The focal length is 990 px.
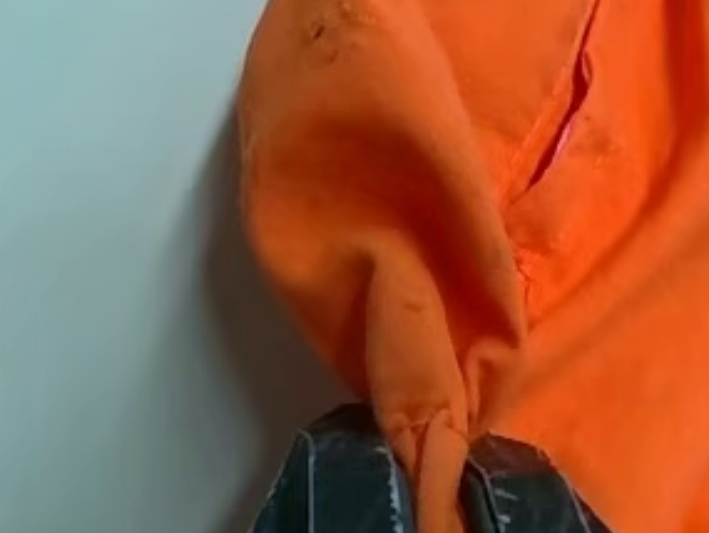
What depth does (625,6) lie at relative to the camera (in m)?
0.12

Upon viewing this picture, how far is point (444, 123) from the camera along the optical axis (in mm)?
91

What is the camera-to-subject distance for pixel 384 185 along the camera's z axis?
3.64 inches

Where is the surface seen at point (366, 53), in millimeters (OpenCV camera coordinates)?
(1, -19, 93)

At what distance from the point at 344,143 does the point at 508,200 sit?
23 millimetres

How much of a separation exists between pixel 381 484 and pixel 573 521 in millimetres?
15

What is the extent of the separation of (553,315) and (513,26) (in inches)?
1.25

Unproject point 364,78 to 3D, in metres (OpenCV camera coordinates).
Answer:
(0.001, -0.017, 0.092)

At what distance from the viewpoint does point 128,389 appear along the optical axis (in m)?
0.12

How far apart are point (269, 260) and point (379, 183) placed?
1.3 cm

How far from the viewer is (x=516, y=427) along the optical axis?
0.10 meters

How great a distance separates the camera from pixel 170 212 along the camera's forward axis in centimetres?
12.4

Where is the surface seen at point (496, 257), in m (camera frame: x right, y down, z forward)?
(0.013, -0.001, 0.091)

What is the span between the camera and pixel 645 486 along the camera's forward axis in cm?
10.0

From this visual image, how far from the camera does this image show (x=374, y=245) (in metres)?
0.09

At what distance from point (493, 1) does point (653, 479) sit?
0.05m

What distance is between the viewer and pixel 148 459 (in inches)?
4.61
